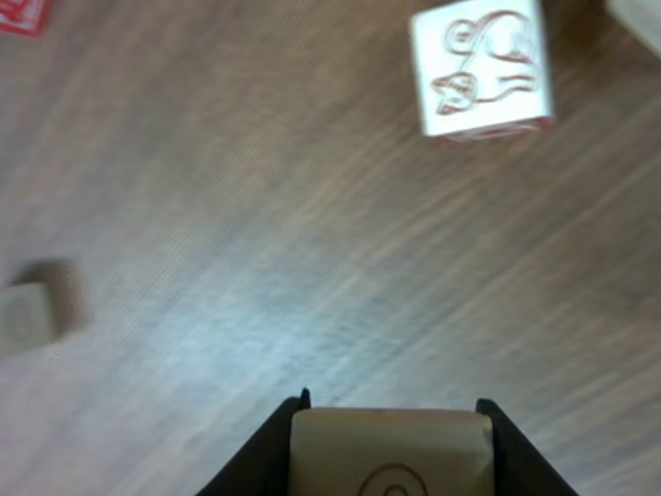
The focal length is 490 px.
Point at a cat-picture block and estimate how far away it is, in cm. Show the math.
Pixel: (478, 41)
Edge pixels: (416, 72), (546, 56)
Span in pixels = sqrt((546 - 416)^2 + (72 - 56)^2) = 131 px
Physical span ≈ 3.1 cm
Distance = focal length * physical span / span in pixels = 490 * 3.1 / 131 = 11.6 cm
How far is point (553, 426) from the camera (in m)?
0.152
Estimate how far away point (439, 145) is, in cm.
15.2
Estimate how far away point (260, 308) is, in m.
0.183
